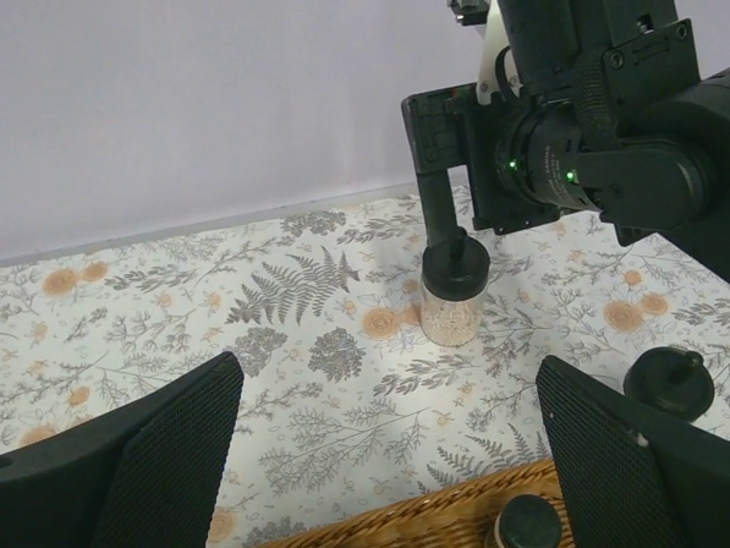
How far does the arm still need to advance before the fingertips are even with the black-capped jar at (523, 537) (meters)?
Approximately 0.020 m.

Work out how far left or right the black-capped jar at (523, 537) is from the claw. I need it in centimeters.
Something like 8.5 cm right.

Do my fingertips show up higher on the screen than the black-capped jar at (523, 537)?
Yes.

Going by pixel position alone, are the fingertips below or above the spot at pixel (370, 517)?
The fingertips appear above the spot at pixel (370, 517) in the image.

